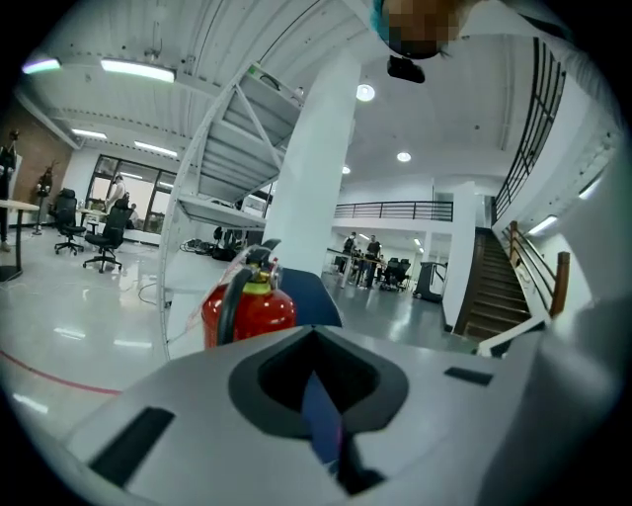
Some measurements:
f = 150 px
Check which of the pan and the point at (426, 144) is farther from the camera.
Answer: Not found.
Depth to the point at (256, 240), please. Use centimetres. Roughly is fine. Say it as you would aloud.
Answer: One hundred sixty-one centimetres.
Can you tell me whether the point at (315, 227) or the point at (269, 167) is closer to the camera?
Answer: The point at (315, 227).
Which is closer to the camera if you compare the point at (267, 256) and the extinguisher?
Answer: The extinguisher.
